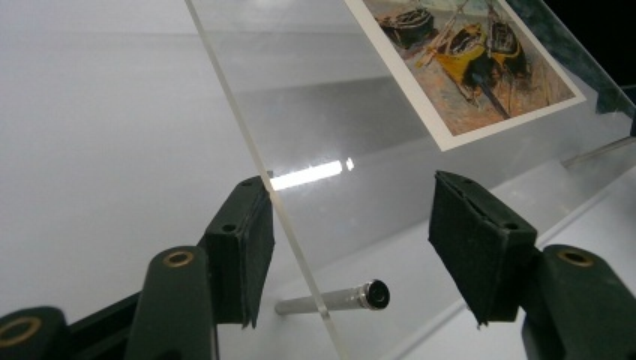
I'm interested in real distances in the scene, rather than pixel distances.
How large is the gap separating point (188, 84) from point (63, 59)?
0.067m

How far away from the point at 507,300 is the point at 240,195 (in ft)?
0.225

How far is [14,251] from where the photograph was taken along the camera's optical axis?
122 mm

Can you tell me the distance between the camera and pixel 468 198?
8.1 cm

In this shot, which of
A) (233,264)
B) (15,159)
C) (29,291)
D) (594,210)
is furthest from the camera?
(594,210)

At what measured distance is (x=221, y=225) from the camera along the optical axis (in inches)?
2.88

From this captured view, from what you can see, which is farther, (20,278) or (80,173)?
(80,173)

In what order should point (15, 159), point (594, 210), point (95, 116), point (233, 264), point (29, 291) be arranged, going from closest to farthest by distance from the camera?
point (233, 264) → point (29, 291) → point (15, 159) → point (95, 116) → point (594, 210)

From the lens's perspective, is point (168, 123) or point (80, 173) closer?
point (80, 173)

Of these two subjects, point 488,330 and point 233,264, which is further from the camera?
point 488,330

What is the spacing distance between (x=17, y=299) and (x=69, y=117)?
90 mm

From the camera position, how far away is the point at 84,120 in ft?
0.540

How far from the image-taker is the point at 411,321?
0.158 meters

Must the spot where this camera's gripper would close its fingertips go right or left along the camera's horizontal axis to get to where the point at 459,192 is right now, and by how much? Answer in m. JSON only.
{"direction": "right", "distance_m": 0.027}

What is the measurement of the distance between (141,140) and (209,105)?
1.85 inches

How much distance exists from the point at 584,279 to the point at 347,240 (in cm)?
11.8

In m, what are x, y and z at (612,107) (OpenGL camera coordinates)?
(0.259, 0.064, -0.284)

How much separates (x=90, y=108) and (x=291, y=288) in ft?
0.461

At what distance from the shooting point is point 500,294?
0.235 feet

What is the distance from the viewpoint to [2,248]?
0.122 m

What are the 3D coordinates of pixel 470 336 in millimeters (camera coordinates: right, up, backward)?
(78, -80, -165)

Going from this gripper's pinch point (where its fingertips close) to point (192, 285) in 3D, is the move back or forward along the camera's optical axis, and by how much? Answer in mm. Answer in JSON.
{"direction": "back", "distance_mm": 56}

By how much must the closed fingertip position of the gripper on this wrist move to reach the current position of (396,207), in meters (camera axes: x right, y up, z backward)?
(0.037, -0.009, -0.081)

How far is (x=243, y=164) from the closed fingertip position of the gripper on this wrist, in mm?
87

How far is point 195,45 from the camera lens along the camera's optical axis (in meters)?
0.230

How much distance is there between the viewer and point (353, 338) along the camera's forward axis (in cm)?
14.4

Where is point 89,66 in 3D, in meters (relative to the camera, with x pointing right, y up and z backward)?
(-0.132, 0.066, -0.187)
